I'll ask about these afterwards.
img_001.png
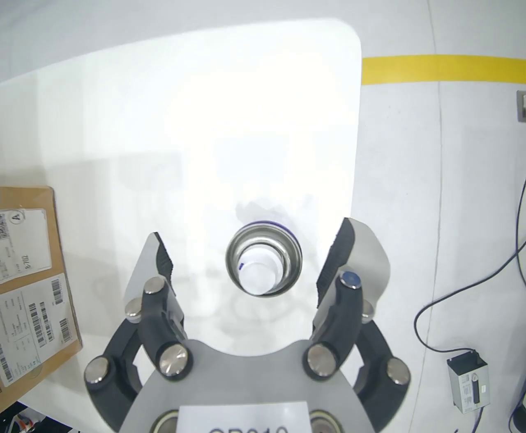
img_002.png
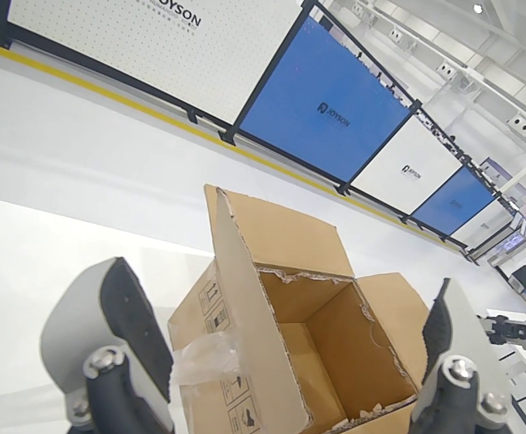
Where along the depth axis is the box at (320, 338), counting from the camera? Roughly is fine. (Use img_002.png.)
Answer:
approximately 0.58 m
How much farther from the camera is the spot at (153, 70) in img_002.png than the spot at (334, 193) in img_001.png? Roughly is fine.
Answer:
2.02 m
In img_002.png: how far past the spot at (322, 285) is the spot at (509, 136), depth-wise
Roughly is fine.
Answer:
approximately 5.81 m
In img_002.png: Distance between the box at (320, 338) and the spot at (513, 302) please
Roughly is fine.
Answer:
approximately 5.53 m
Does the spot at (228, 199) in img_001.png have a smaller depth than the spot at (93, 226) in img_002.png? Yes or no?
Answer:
yes
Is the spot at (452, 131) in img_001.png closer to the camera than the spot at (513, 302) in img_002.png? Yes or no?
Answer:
yes
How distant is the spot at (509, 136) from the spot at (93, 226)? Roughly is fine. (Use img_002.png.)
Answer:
approximately 8.11 m
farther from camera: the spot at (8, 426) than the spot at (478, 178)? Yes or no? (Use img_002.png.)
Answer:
no
